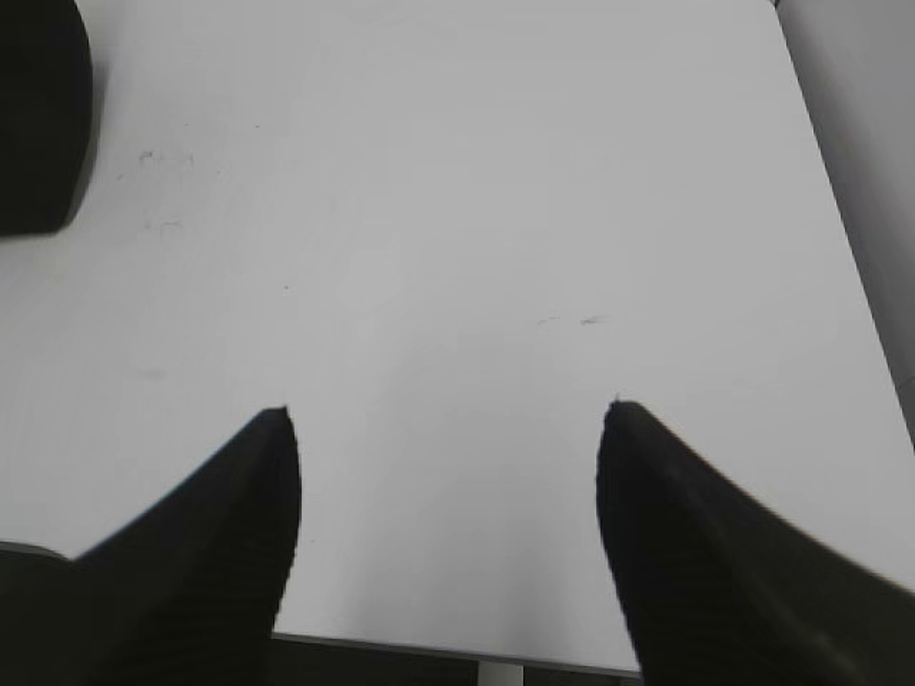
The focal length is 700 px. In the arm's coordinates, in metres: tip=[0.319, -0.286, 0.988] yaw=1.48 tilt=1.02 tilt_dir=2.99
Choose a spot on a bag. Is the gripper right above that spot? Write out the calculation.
Bag: pixel (42, 116)
Spot straight below the gripper: (399, 653)
Error right in the picture ≈ -0.187 m
Error up in the picture ≈ 0.241 m
Picture right, in the arm's axes = (cos(yaw), sin(yaw)) = (cos(1.48), sin(1.48)) = (0.091, 0.996)
Picture up, in the arm's axes = (-sin(yaw), cos(yaw)) = (-0.996, 0.091)
Move = error right × picture right + error up × picture up = -0.187 × (0.091, 0.996) + 0.241 × (-0.996, 0.091) = (-0.257, -0.164) m
Target = tip + move = (0.319, -0.286) + (-0.257, -0.164) = (0.062, -0.450) m
Length of the move = √((-0.257)² + (-0.164)²) = 0.305 m
Lined up (within 0.02 m)? 0.305 ≥ 0.02, so no
